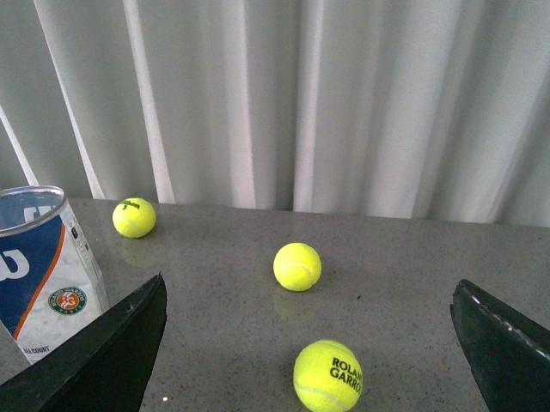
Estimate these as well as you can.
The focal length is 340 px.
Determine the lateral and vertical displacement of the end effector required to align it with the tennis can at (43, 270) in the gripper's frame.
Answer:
7.3 inches left / 3.9 inches down
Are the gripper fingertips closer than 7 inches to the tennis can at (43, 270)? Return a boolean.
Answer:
False
